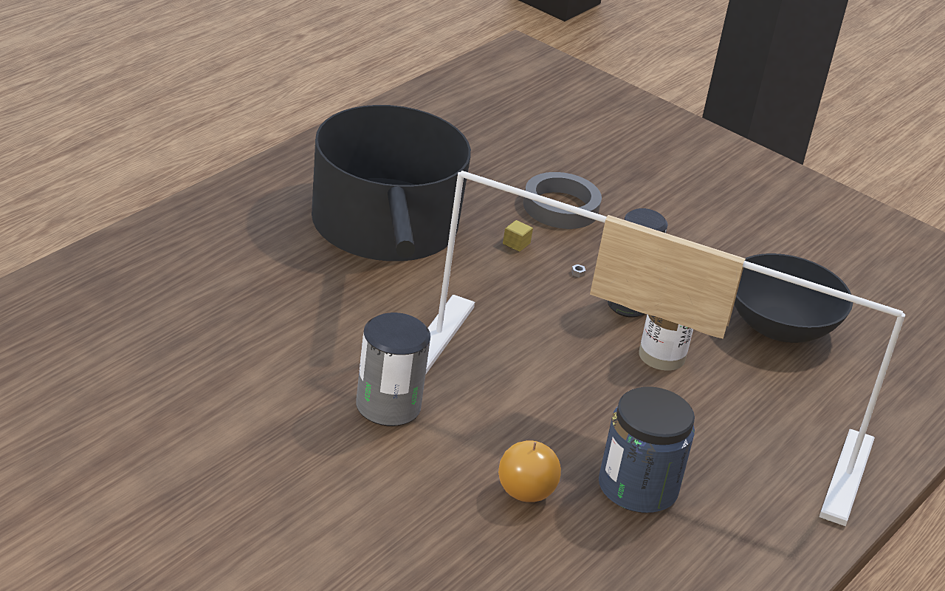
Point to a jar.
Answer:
(647, 449)

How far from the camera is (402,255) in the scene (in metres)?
1.965

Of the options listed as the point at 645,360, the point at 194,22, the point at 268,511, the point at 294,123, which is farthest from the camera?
the point at 194,22

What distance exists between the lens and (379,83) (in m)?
3.885

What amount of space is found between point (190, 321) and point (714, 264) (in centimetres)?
62.5

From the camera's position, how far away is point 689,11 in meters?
4.393

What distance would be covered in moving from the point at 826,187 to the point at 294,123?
60.66 inches

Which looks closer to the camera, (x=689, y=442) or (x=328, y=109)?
(x=689, y=442)

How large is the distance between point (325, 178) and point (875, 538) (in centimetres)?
80.0

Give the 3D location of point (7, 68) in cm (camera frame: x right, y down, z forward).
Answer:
(-101.7, -49.7, 373.6)

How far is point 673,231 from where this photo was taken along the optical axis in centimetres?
231.5

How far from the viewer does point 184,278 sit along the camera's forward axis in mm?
2091

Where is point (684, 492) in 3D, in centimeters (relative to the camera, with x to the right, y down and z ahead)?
(23.4, 21.7, 188.5)

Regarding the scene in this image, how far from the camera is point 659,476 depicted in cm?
181.3

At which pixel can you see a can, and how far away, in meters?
(393,369), 1.861 meters

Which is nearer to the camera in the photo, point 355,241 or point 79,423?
point 79,423

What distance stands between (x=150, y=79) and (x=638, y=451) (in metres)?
2.261

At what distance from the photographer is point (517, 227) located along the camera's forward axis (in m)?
2.227

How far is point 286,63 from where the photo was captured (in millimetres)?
3907
